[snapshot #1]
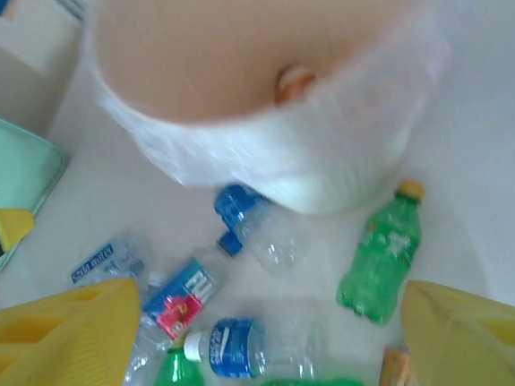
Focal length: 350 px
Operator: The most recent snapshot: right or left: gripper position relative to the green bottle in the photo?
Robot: right
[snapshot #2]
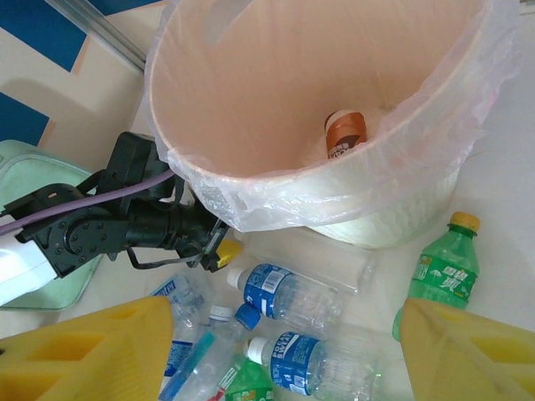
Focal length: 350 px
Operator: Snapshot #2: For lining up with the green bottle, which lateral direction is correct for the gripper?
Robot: right
